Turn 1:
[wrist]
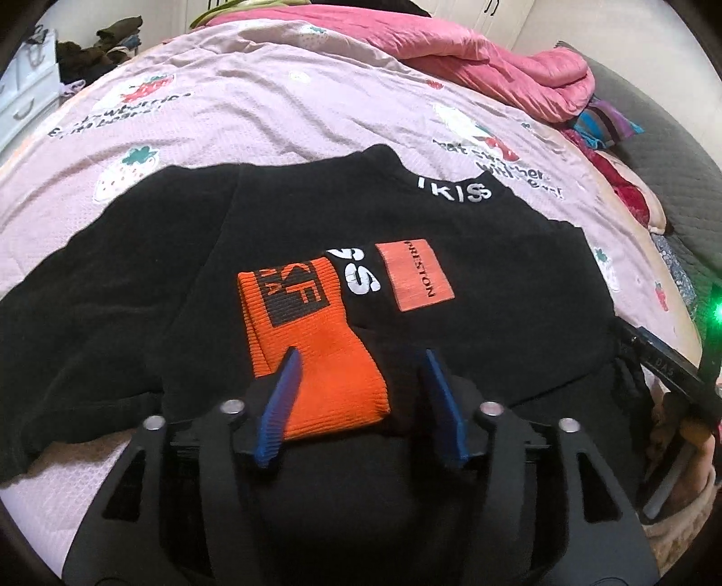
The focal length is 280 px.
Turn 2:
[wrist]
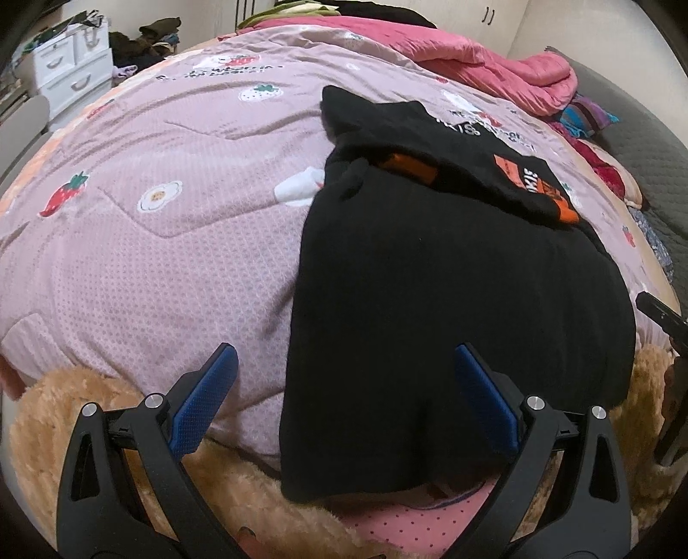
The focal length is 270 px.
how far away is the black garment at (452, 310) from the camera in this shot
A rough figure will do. 142 millimeters
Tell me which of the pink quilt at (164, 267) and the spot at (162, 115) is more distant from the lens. the spot at (162, 115)
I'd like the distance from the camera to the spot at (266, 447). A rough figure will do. 113 millimeters
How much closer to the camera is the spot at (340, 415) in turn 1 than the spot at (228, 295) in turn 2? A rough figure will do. 30 millimeters
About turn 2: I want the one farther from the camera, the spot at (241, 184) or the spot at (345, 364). the spot at (241, 184)
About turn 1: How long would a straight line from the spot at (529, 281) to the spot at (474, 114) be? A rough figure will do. 426 millimeters
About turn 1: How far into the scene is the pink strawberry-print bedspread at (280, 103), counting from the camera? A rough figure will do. 252 millimeters
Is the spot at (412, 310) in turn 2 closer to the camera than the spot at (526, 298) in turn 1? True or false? true
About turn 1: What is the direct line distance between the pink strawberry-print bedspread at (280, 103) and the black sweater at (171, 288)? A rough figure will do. 251 millimeters
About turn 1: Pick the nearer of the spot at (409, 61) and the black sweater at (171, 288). the black sweater at (171, 288)
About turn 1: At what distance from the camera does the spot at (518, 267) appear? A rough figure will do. 198 millimeters
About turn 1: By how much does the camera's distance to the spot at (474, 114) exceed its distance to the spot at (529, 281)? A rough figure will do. 245 millimeters
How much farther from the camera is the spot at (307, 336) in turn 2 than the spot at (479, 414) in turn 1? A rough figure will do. 48 millimeters
